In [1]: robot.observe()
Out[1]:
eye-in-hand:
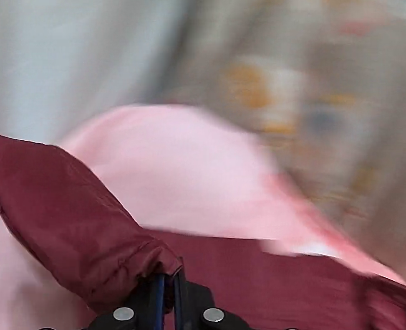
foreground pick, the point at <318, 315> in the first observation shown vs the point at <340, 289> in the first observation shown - The point at <318, 315> in the first observation shown
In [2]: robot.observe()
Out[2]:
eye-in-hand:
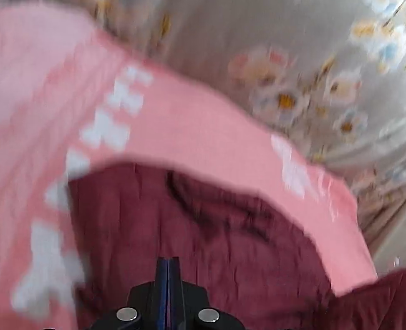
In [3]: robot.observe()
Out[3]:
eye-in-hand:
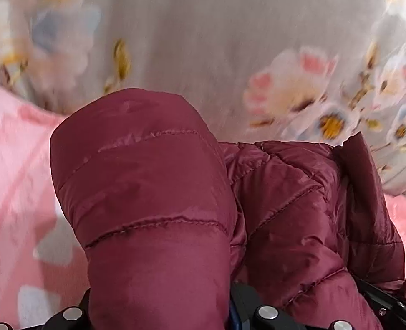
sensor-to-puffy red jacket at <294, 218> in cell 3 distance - 16 centimetres
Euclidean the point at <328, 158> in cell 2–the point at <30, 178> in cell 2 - 110 centimetres
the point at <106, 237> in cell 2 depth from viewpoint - 27 centimetres
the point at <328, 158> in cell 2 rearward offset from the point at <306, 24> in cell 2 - 42 centimetres
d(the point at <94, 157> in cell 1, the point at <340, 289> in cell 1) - 45 centimetres
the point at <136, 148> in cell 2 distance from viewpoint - 49 centimetres
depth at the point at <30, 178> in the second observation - 30 centimetres
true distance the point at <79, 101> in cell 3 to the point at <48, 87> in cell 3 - 7 centimetres
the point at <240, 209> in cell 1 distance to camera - 37 centimetres
